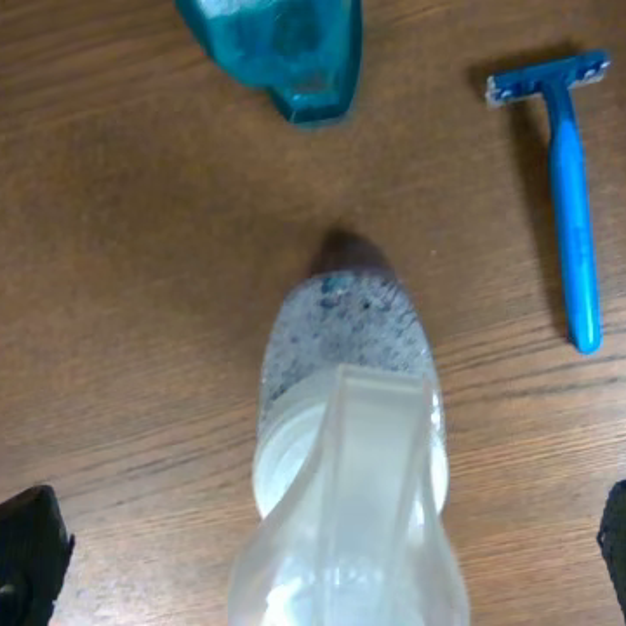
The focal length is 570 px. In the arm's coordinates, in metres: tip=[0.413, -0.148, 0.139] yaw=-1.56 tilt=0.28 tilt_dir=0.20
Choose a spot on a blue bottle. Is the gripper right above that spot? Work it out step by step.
Blue bottle: pixel (282, 44)
Where the gripper would land: (334, 514)
Error right in the image ≈ -0.011 m
Error up in the image ≈ 0.080 m
Image right, in the arm's axes = (cos(yaw), sin(yaw)) = (cos(-1.56), sin(-1.56)) = (0.011, -1.000)
Image up, in the arm's axes = (-sin(yaw), cos(yaw)) = (1.000, 0.011)
Move = error right × image right + error up × image up = -0.011 × (0.011, -1.000) + 0.080 × (1.000, 0.011) = (0.080, 0.012) m
Target = tip + move = (0.413, -0.148) + (0.080, 0.012) = (0.493, -0.136) m
Distance to move = √(0.080² + 0.012²) = 0.081 m
Lined up (within 0.02 m)? 0.081 ≥ 0.02, so no
